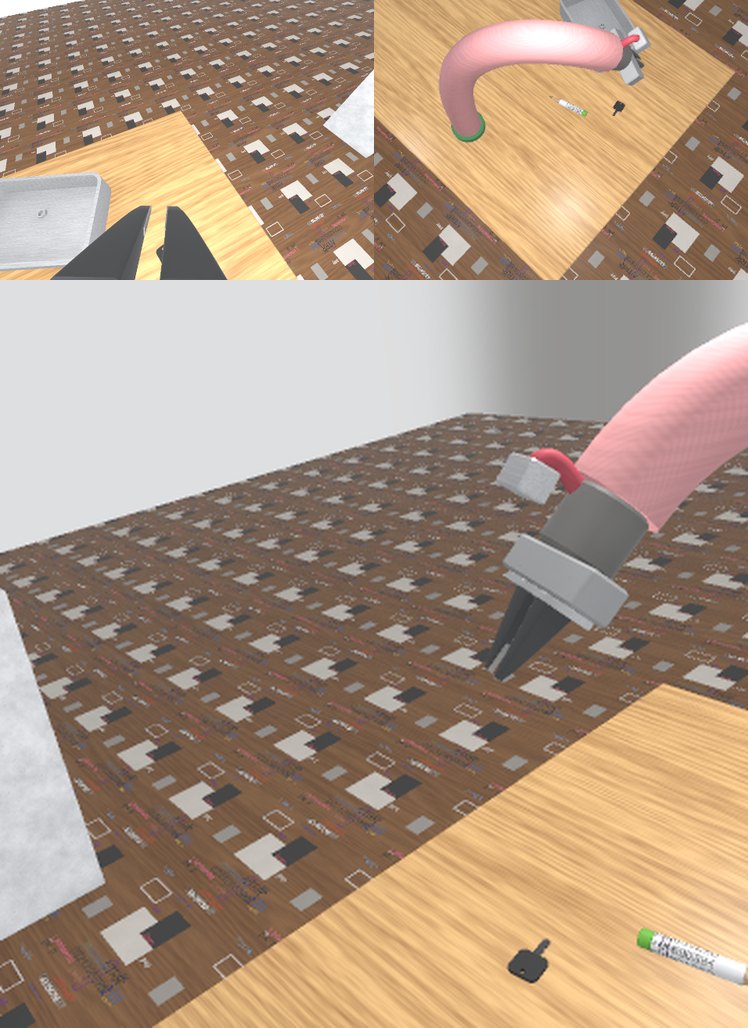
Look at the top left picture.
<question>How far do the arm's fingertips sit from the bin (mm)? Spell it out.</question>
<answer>Three hundred eighty-eight millimetres.</answer>
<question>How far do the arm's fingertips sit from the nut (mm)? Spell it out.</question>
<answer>Three hundred ninety-one millimetres.</answer>
